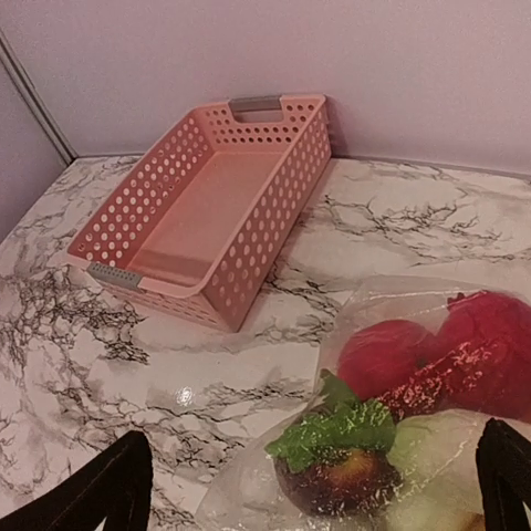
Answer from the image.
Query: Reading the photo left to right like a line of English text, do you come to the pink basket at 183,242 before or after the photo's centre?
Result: before
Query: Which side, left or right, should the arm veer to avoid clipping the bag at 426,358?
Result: left
